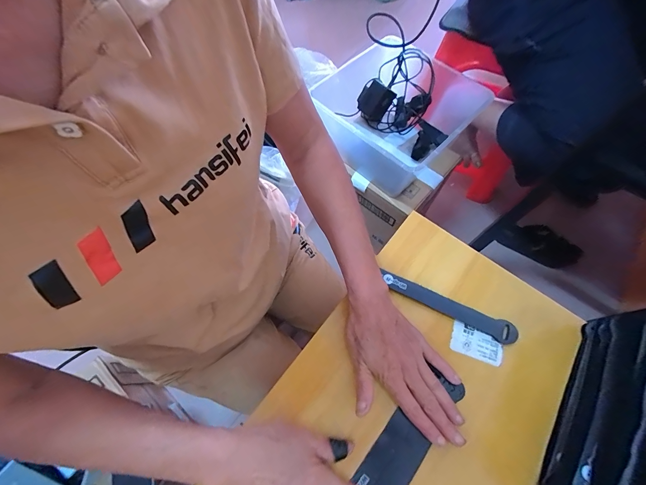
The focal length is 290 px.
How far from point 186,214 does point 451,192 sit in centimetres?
104.3

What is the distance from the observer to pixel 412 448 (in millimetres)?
307

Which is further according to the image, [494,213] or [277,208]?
[494,213]

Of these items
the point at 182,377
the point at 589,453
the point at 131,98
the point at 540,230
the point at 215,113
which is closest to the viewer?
the point at 131,98

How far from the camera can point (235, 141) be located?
0.763 ft

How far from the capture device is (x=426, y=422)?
0.991 ft

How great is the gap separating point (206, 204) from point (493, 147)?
890mm

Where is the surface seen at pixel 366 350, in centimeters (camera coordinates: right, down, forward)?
(4.5, 11.3, 30.4)

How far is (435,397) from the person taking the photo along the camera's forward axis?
0.31 metres

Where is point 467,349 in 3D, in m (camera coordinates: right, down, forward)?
(0.172, 0.126, 0.348)

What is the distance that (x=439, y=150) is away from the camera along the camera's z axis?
0.64m

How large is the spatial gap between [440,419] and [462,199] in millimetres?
905

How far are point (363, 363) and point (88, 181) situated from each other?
0.911ft

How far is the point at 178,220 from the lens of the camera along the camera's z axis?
0.719ft

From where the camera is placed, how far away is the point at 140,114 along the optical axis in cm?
16.6

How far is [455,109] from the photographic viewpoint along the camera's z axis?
2.493 ft

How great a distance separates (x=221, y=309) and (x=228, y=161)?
0.17 metres

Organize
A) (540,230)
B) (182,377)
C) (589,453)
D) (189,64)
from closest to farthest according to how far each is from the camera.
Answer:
(189,64) < (589,453) < (182,377) < (540,230)

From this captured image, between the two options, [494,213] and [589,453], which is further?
[494,213]

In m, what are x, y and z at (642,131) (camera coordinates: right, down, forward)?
(0.613, -0.213, 0.562)

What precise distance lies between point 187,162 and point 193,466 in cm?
26.5

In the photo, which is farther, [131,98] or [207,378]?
[207,378]

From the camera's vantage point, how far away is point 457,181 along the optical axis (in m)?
1.03
